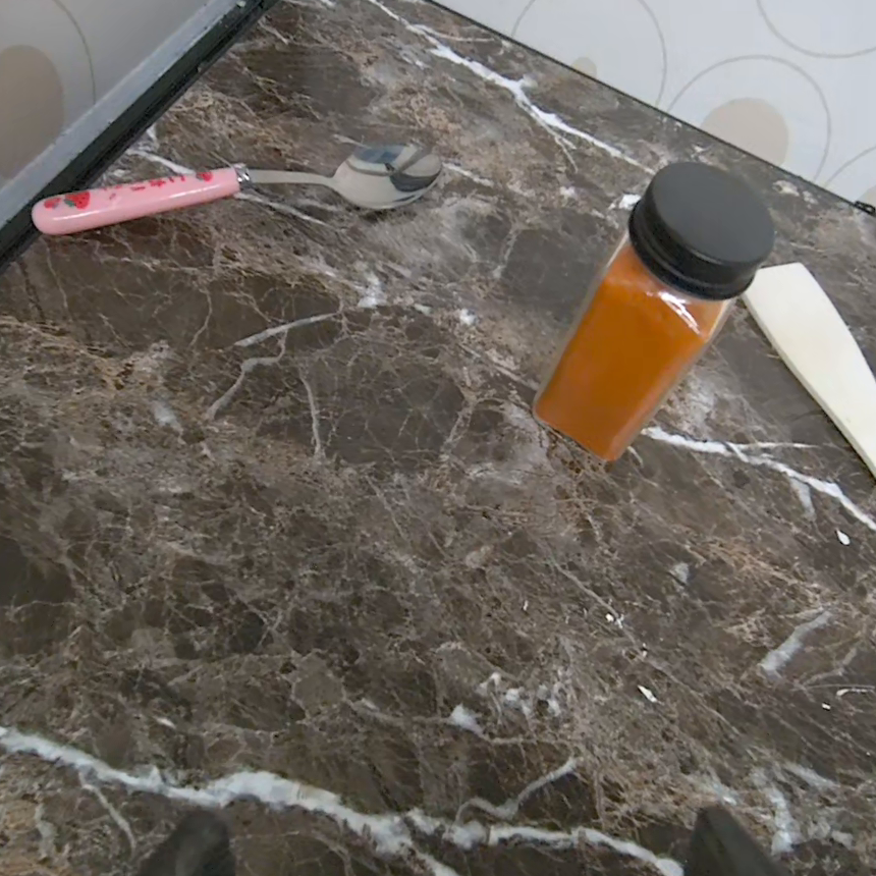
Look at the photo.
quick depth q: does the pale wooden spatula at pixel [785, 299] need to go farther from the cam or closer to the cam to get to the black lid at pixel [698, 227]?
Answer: closer
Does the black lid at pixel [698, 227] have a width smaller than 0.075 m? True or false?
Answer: true
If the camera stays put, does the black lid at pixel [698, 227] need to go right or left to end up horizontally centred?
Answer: left
